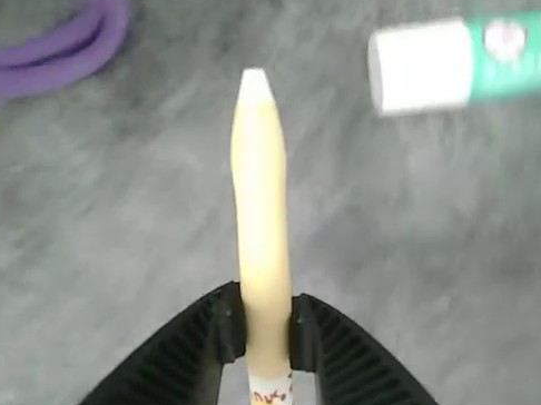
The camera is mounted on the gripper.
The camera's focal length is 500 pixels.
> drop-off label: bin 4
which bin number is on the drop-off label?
The drop-off label says bin 4.
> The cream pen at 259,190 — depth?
0.114 metres
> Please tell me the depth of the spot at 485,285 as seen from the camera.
0.167 metres
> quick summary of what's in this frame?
A black ridged gripper holds a slim cream pen-like object over a grey surface, with a purple looped item at top left and a white and teal tube at top right.
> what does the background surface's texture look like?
mottled, cloudy grey
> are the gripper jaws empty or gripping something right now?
gripping something
